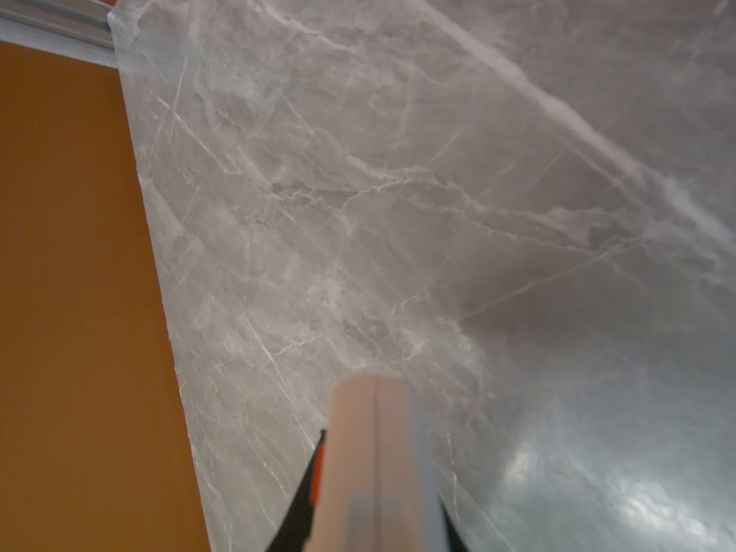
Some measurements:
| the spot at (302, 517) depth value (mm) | 61 |
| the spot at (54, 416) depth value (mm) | 285 |
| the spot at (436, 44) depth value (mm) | 112 |
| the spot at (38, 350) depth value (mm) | 278 |
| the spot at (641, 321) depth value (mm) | 91 |
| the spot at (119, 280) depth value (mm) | 315 |
